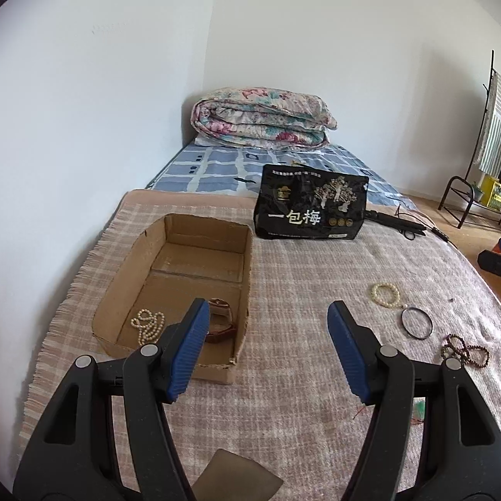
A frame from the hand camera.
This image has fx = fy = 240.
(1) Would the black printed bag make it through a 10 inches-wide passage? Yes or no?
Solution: Yes.
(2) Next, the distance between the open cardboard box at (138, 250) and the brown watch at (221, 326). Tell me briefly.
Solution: 7 inches
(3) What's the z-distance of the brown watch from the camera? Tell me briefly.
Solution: About 12 inches from the camera.
